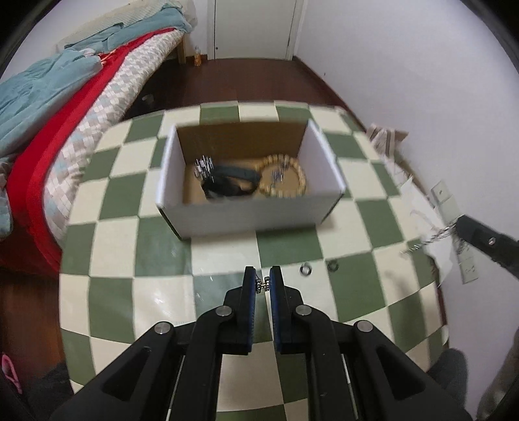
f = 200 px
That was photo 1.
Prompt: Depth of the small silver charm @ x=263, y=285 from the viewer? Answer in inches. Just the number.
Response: 5.0

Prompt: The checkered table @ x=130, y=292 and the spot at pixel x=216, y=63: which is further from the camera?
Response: spot at pixel x=216, y=63

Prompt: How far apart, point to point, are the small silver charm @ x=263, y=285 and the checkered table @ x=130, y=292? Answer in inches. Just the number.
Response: 6.6

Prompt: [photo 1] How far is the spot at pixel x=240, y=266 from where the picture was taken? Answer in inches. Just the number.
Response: 8.4

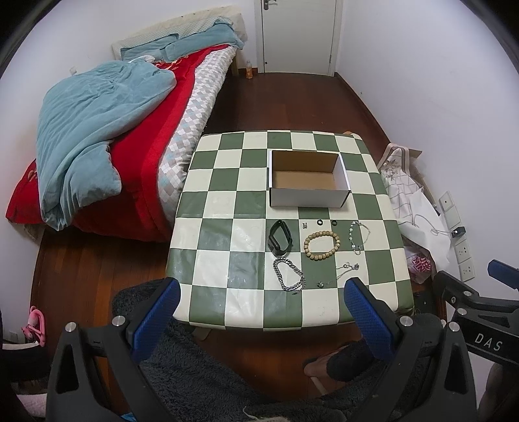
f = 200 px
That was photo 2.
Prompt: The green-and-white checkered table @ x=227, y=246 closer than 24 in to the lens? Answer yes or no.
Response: Yes

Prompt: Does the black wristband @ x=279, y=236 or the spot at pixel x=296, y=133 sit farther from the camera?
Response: spot at pixel x=296, y=133

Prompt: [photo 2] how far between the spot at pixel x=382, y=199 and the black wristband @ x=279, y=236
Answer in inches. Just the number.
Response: 12.5

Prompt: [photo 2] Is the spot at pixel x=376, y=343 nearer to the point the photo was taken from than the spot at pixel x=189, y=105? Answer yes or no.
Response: Yes

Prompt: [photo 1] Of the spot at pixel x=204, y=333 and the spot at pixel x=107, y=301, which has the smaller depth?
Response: spot at pixel x=204, y=333

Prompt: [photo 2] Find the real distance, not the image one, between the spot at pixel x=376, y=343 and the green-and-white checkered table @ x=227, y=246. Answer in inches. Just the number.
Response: 15.2

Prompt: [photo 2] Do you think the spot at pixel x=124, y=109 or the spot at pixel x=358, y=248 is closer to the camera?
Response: spot at pixel x=358, y=248

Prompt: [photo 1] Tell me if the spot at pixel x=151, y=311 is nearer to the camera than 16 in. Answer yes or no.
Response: Yes

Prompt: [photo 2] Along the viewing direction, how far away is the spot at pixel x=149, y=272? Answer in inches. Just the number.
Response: 33.5

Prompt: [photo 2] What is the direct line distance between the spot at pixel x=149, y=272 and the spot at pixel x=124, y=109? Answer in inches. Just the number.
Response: 29.7

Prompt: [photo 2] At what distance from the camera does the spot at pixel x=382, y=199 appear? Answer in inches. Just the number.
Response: 18.9

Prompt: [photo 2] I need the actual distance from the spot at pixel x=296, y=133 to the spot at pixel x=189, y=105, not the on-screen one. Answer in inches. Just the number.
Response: 19.3

